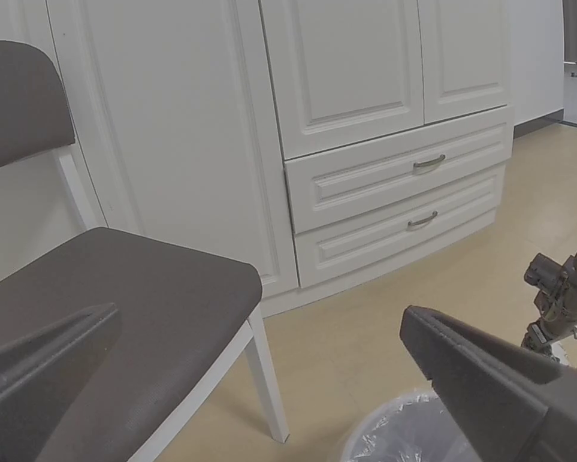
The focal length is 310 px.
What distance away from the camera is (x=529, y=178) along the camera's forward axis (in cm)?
130.4

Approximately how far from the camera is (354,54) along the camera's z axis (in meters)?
0.599

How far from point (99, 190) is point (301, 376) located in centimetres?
60.4

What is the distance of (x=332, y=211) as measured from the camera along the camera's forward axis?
755 mm

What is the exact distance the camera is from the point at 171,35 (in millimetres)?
461

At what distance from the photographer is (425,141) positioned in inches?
29.80

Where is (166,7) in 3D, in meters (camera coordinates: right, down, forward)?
(-0.217, -0.392, 0.433)

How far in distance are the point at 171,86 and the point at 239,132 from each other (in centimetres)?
16.2

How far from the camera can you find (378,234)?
862 mm

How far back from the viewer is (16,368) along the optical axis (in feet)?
0.176

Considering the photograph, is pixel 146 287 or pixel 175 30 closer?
pixel 146 287

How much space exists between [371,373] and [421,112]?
639 mm

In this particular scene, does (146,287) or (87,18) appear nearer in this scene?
(146,287)

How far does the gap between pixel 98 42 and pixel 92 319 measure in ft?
1.846

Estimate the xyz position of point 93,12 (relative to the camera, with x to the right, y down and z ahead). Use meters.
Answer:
(-0.344, -0.370, 0.392)

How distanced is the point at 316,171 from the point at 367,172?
13.9cm

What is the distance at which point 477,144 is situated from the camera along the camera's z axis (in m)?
0.833

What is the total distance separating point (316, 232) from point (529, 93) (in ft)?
6.323

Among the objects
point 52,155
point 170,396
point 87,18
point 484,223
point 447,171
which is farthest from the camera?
point 484,223

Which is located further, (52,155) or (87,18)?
(52,155)

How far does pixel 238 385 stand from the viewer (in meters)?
0.711

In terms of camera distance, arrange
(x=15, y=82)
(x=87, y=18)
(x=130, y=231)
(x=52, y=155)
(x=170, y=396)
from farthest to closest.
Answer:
(x=130, y=231)
(x=52, y=155)
(x=87, y=18)
(x=15, y=82)
(x=170, y=396)

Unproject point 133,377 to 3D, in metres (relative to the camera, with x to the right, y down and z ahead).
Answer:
(-0.129, 0.133, 0.248)
